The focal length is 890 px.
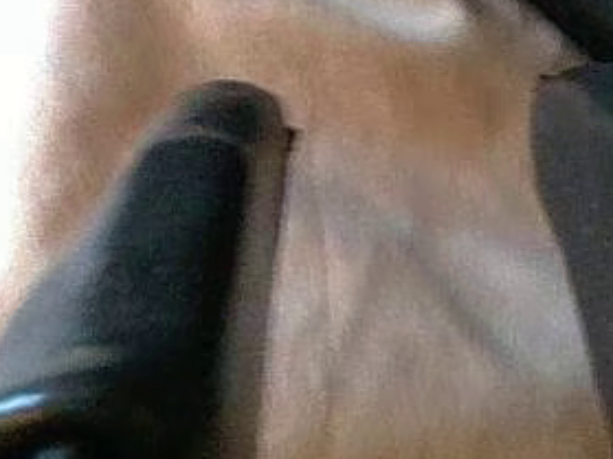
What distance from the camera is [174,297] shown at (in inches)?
2.49

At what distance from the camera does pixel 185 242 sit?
6.7cm

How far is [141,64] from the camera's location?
0.148 meters

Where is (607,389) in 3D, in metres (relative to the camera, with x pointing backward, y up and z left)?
(-0.082, -0.015, -0.029)

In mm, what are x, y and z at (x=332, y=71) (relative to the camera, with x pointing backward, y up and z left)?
(-167, 30, -6)

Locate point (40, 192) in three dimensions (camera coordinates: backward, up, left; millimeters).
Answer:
(-125, 5, 36)

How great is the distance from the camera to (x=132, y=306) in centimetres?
6.3

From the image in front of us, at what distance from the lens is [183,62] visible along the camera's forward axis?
0.154 m

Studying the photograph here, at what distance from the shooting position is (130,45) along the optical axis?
149 millimetres

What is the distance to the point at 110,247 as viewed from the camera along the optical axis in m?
0.068

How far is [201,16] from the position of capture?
162 mm

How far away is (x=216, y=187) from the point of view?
72 millimetres
